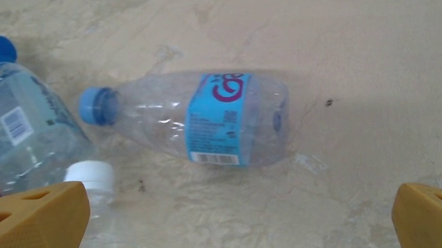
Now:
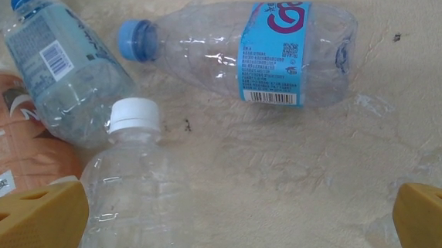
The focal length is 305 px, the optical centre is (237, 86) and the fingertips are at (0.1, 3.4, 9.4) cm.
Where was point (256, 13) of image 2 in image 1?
[203, 83]
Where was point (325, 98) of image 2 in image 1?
[266, 158]
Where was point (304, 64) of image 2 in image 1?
[242, 129]
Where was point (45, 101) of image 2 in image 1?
[1, 166]
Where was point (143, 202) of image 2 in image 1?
out of view
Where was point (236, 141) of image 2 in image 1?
[186, 200]
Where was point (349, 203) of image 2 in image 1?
out of view
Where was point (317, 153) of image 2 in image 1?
[260, 210]
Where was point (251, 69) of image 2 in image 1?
[197, 133]
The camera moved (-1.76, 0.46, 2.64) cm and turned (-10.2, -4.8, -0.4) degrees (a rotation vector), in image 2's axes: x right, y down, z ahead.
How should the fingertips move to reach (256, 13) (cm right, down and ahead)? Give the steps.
In image 1: (203, 83)
Lens distortion: small
Without the rotation = (203, 83) rotated by (10.2, 4.8, 0.4) degrees = (229, 28)
Parallax in x = 229 - 256 = -27 px
Pixels from centre = 229 - 237 = -8 px
Depth = (focal length × move right - pixels from centre × move ahead) / parallax = (305 × (-1.76) - (-8) × 2.64) / (-27) = (-536.8 - (-21.12)) / (-27) = -515.68 / (-27) = 19.1 cm
Right of the camera = (x - centre x) × depth / focal length = (256 - 237) × 19.1 / 305 = 1.2 cm
Down from the camera = (y - centre y) × depth / focal length = (13 - 86) × 19.1 / 305 = -4.6 cm
Offset = (right, down, depth) - fingertips = (1.2, -4.6, 19.1) - (0.1, 3.4, 9.4) = (1.1, -8.0, 9.7) cm
Between the fingers? no
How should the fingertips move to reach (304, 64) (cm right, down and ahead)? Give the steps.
In image 1: (242, 129)
Lens distortion: small
Without the rotation = (242, 129) rotated by (10.2, 4.8, 0.4) degrees = (267, 75)
Parallax in x = 267 - 304 = -37 px
Pixels from centre = 267 - 237 = 30 px
Depth = (focal length × move right - pixels from centre × move ahead) / parallax = (305 × (-1.76) - 30 × 2.64) / (-37) = (-536.8 - 79.2) / (-37) = -616 / (-37) = 16.6 cm
Right of the camera = (x - centre x) × depth / focal length = (304 - 237) × 16.6 / 305 = 3.6 cm
Down from the camera = (y - centre y) × depth / focal length = (64 - 86) × 16.6 / 305 = -1.2 cm
Offset = (right, down, depth) - fingertips = (3.6, -1.2, 16.6) - (0.1, 3.4, 9.4) = (3.5, -4.6, 7.2) cm
Between the fingers? no
